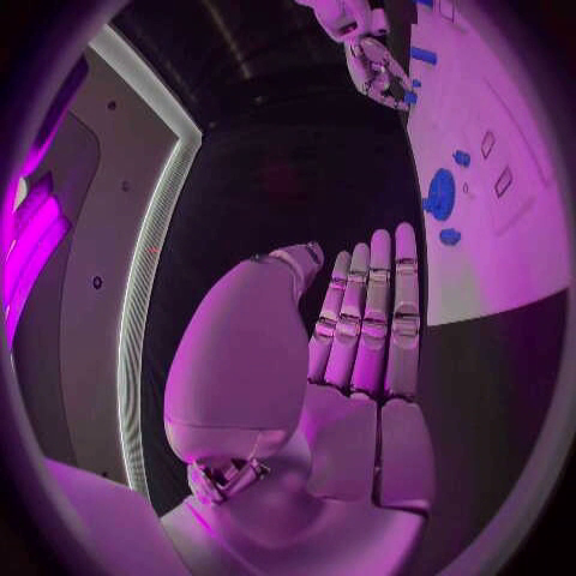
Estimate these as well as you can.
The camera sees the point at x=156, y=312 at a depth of 95.4 cm.
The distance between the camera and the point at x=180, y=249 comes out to 96.9 cm.
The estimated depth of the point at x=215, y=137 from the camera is 116.6 cm.
